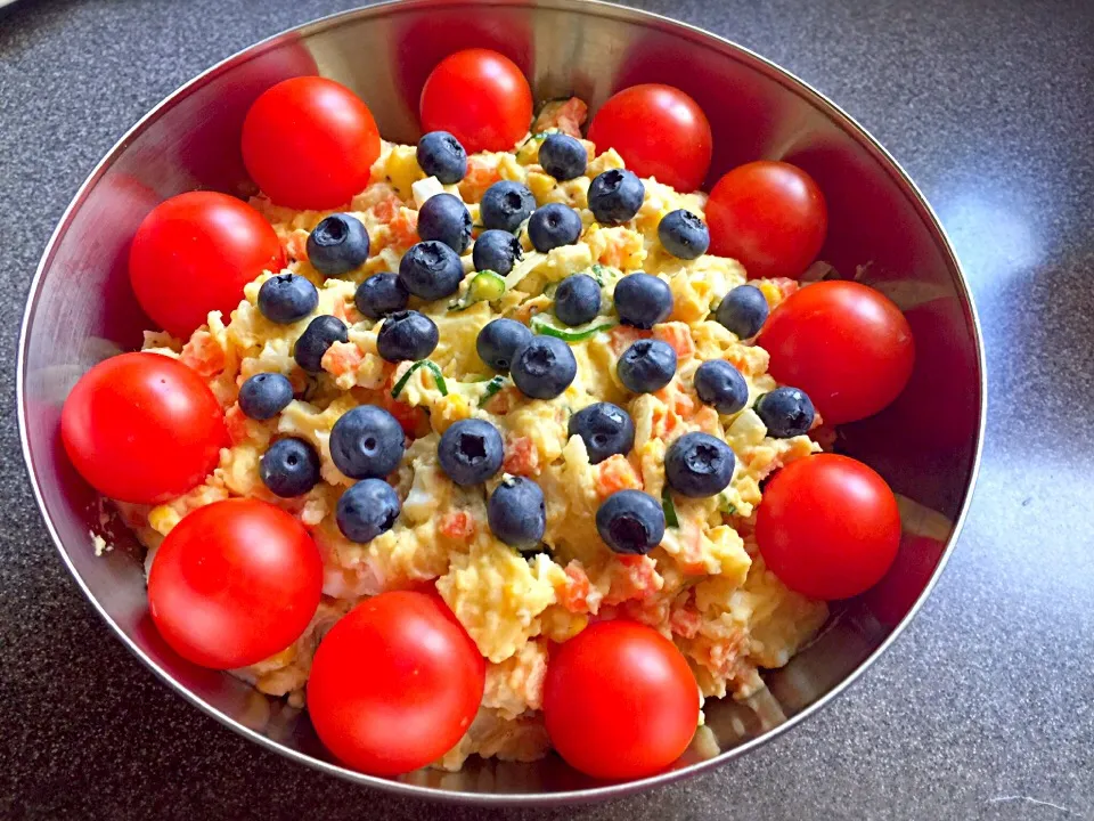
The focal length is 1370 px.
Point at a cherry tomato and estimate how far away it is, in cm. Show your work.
Location: (394, 684)
Edge pixels: (344, 762), (445, 604)
Apparent span = sqrt((445 - 344)**2 + (762 - 604)**2) = 188 px
Actual span ~ 3.5 cm
Depth = focal length * actual span / apparent span = 1370 * 3.5 / 188 = 25.5 cm
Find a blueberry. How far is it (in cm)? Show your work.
Location: (366, 442)
Edge pixels: (341, 470), (391, 415)
Apparent span = sqrt((391 - 341)**2 + (470 - 415)**2) = 74 px
Actual span ~ 1.5 cm
Depth = focal length * actual span / apparent span = 1370 * 1.5 / 74 = 27.8 cm
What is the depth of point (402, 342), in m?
0.279
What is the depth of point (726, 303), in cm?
30.1
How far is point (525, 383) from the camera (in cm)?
27.3
